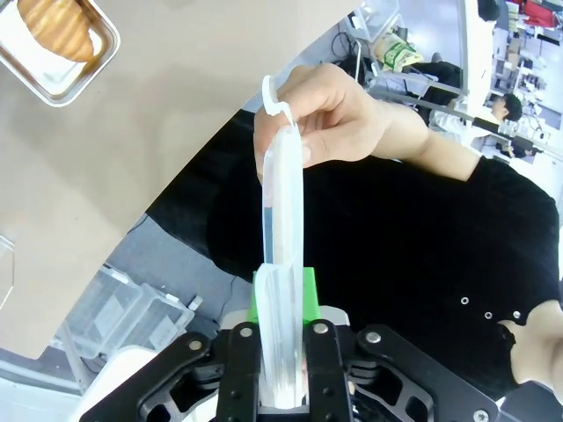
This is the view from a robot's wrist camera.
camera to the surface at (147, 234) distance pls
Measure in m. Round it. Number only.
1.6
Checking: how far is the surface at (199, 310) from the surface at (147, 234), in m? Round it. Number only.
0.7
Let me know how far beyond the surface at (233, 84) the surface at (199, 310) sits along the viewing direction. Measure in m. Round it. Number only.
1.5
